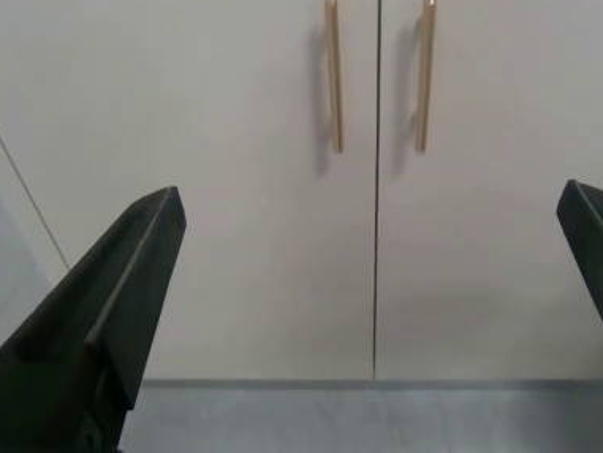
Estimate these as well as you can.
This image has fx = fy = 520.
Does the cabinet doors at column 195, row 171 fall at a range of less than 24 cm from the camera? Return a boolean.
False
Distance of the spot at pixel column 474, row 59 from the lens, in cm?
45.0 cm.
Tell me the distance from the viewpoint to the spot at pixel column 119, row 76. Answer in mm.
491 mm.
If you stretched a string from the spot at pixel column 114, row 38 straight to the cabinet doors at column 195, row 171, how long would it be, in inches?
6.0 in.
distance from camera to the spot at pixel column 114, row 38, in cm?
46.6 cm.
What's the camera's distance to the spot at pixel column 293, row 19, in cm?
44.0 cm.
